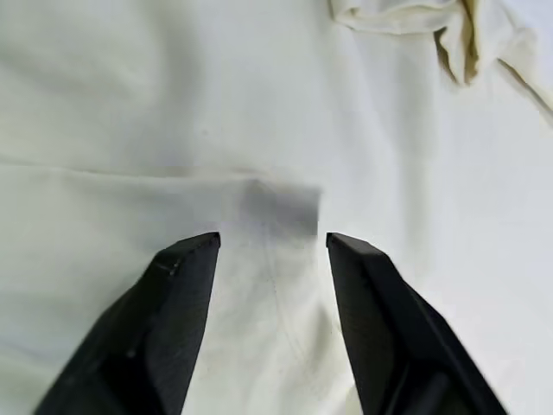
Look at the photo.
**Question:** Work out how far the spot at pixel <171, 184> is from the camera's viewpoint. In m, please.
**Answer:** 0.099 m

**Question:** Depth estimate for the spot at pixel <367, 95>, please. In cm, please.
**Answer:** 13.3 cm

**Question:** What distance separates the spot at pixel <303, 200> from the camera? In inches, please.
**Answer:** 4.6 in

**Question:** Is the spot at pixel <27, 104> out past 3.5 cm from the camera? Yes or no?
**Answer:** yes

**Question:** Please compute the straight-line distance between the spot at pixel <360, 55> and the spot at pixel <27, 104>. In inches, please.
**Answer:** 5.5 in

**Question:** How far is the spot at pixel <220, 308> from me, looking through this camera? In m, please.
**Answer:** 0.103 m

